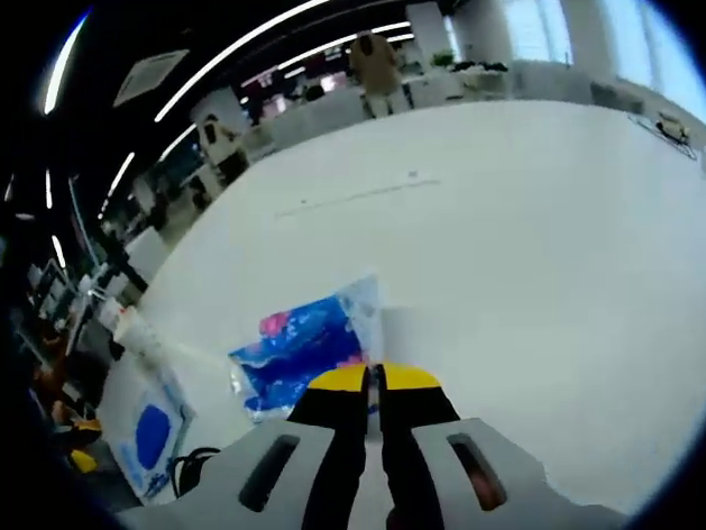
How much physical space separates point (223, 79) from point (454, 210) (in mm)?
4263

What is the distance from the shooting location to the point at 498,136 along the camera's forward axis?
1.202 feet

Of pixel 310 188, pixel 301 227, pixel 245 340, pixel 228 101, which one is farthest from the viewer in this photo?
pixel 228 101

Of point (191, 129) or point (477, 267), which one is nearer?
point (477, 267)

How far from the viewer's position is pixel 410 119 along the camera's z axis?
0.63 m

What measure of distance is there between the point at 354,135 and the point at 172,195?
168.69 inches

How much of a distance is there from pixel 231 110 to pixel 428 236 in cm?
411.4

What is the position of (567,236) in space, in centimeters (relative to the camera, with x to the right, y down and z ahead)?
(21.6, -2.7, 16.7)

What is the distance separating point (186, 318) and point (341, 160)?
0.46m

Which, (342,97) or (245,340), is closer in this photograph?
(245,340)

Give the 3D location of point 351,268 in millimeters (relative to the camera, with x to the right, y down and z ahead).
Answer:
(-1, 4, 248)

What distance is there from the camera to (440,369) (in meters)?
0.15

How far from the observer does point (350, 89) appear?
80.4 cm

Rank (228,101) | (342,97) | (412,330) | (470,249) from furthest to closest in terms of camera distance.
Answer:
(228,101) → (342,97) → (470,249) → (412,330)

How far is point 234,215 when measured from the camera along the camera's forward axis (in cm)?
53.2

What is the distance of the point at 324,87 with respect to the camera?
8.282 feet

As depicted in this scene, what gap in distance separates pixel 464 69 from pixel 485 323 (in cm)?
339.4

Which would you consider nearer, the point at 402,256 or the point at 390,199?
the point at 402,256

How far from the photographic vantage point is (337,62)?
2.28 m

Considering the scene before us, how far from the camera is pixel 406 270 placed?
221 mm

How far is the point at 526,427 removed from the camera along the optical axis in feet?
0.30

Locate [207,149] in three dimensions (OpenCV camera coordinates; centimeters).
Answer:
(-200.5, -152.9, 251.2)

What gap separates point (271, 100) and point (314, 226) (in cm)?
352.4
